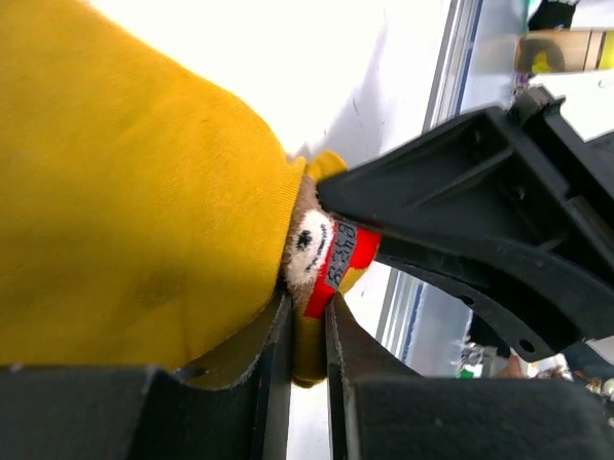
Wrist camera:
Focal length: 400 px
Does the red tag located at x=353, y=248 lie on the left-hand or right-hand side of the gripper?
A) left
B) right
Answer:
B
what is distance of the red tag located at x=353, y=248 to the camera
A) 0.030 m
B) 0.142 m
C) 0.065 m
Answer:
B
